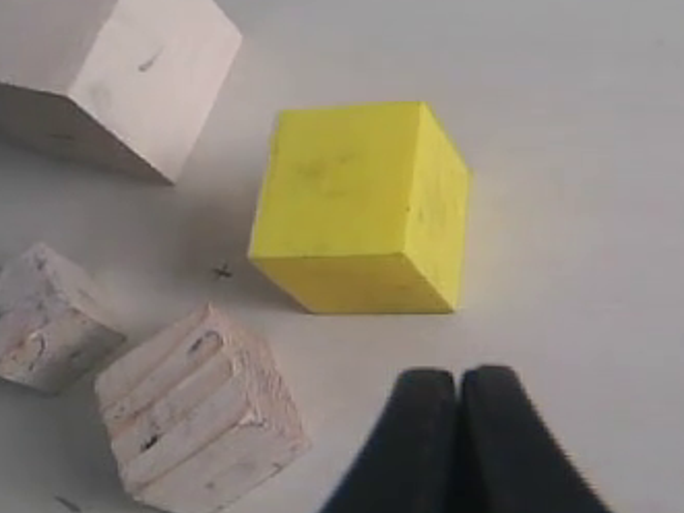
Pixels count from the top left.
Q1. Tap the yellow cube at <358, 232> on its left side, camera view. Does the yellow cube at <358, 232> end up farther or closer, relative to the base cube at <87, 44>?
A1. farther

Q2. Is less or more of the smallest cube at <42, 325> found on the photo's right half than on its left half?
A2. less

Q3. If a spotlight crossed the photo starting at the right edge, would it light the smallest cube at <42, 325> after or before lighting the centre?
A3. after

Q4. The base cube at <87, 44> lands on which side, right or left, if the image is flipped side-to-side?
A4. right

